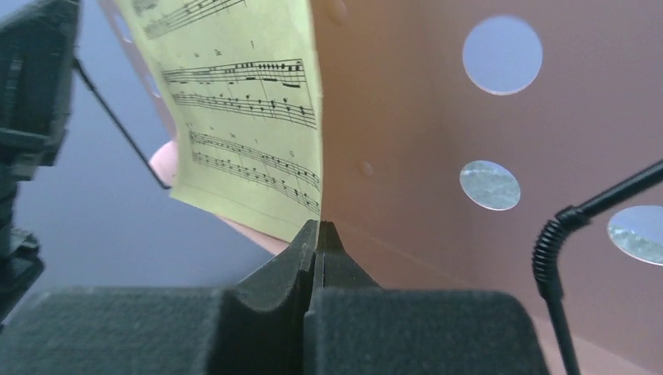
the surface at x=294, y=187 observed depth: 6.4 inches
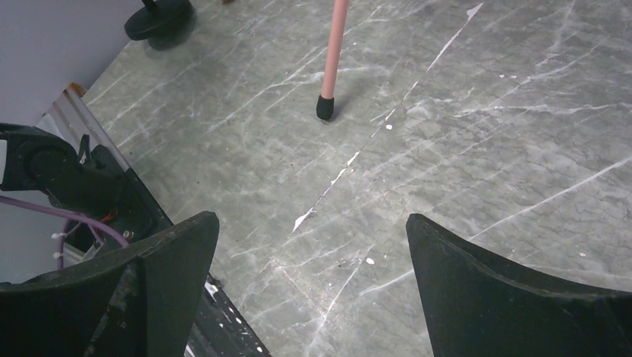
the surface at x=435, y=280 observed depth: 4.4 inches
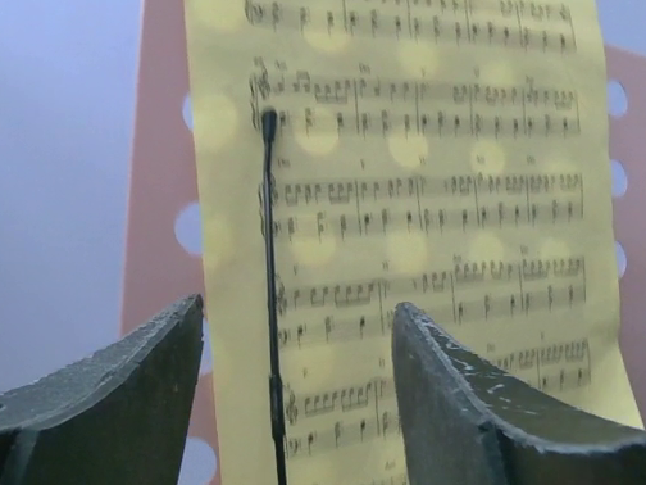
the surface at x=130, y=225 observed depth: 7.5 inches
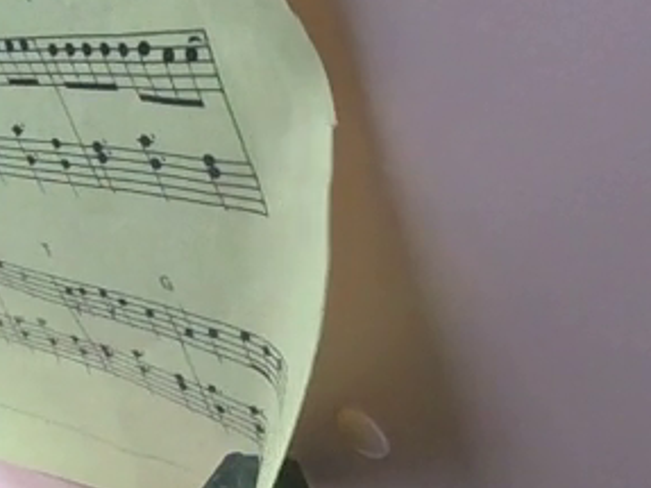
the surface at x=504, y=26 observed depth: 3.0 inches
